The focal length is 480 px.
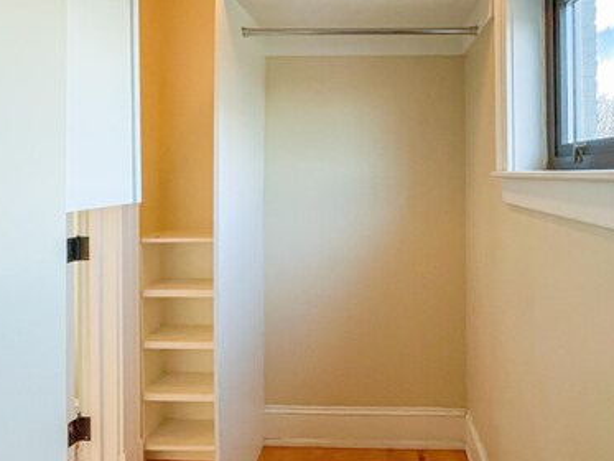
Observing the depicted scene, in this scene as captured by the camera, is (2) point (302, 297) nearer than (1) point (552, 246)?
No

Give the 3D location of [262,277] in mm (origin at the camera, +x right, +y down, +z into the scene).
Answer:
(-206, 228, 2455)

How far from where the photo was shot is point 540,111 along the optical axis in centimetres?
142

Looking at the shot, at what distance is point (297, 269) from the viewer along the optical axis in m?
2.47

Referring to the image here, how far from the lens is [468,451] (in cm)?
227

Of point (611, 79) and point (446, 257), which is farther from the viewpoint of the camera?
point (446, 257)

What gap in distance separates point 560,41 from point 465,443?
6.31 ft

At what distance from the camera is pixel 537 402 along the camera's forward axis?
126 centimetres

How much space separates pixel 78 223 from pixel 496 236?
5.74 feet

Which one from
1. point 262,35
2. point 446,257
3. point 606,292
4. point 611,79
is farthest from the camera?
point 446,257

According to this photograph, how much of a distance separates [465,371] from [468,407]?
17cm

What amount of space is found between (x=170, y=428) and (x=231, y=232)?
1164 mm

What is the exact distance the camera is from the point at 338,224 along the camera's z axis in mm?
2419

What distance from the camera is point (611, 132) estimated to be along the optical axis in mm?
1067

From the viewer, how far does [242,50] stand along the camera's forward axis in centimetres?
201

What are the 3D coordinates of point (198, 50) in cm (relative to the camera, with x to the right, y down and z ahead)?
(-54, -92, 245)

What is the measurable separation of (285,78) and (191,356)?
1481 mm

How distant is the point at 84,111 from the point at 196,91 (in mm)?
1602

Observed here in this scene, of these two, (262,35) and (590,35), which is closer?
(590,35)

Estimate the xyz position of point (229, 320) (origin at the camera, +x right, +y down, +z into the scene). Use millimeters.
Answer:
(-287, 343, 1943)

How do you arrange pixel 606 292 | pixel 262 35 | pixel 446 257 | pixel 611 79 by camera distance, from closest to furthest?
pixel 606 292 < pixel 611 79 < pixel 262 35 < pixel 446 257

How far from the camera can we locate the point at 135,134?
113cm

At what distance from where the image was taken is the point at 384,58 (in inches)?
90.4
